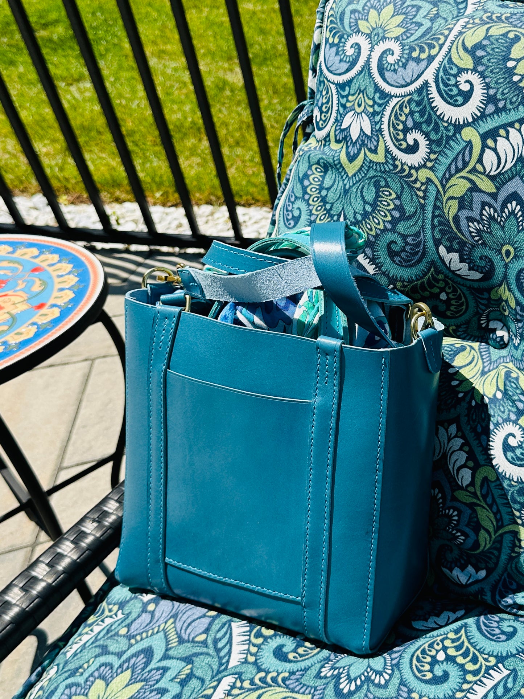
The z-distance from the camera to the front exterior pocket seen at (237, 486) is 813 mm.
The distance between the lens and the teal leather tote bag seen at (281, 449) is 792 mm.
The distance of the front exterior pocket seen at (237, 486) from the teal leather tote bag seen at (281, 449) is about 52 mm.
